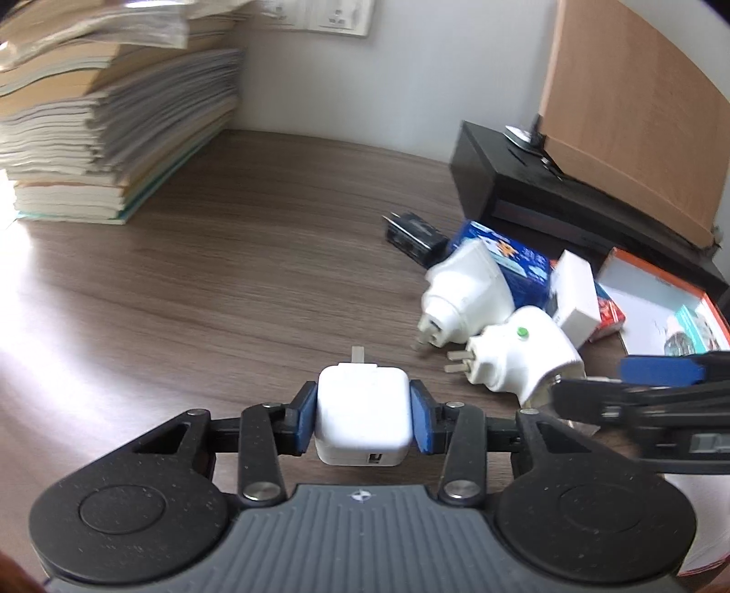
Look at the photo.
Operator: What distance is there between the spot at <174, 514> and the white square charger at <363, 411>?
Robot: 0.089 m.
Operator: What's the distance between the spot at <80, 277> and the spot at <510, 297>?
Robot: 0.336 m.
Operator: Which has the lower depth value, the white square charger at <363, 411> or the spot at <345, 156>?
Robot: The white square charger at <363, 411>.
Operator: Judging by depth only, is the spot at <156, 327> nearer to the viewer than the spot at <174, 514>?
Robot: No.
